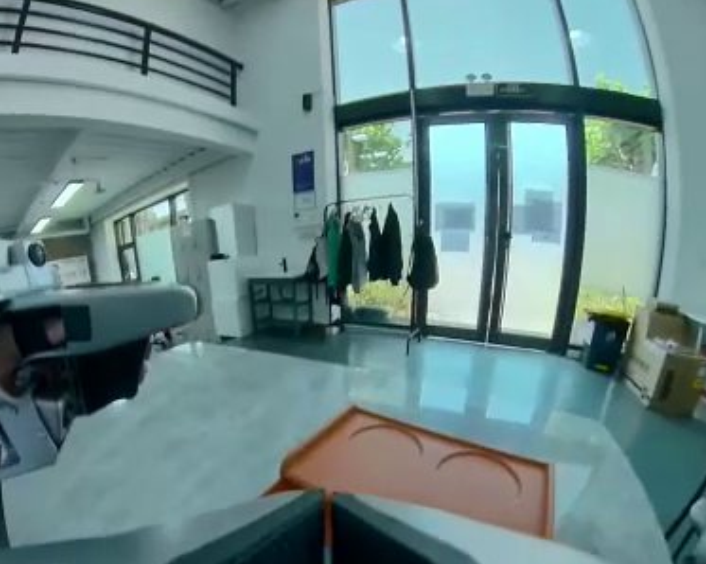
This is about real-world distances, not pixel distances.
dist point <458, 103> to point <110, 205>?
Around 20.4ft.
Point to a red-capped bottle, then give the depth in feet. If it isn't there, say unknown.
unknown
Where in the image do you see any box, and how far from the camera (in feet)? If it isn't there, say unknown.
<432, 470>, 0.8ft
